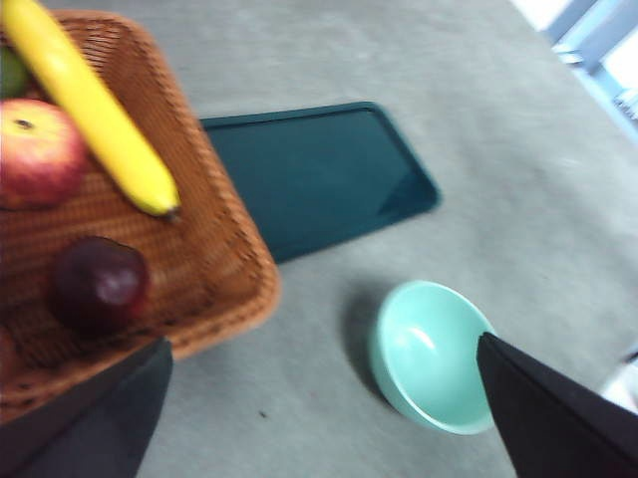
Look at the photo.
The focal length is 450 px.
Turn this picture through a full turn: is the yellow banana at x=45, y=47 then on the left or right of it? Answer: left
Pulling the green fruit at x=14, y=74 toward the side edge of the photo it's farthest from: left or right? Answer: right
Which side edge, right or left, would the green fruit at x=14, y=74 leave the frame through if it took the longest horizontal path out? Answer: right
